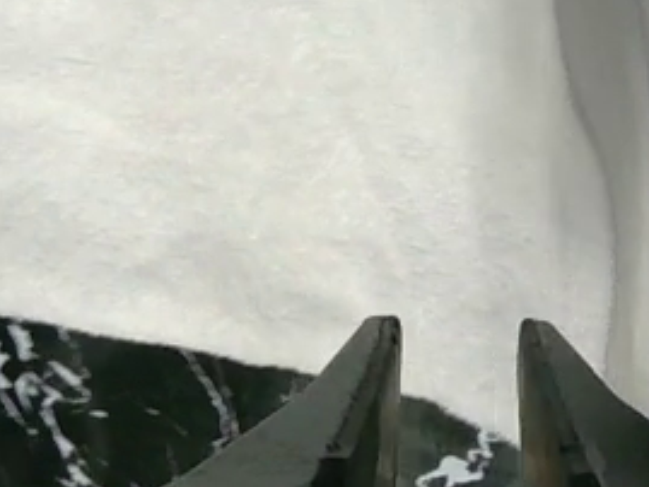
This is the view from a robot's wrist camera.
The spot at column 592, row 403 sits 10 centimetres from the camera.
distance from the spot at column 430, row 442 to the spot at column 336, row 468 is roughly 17 centimetres
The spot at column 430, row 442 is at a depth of 26 centimetres.
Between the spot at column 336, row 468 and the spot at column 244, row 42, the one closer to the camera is the spot at column 336, row 468.
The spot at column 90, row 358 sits 32 centimetres from the camera.
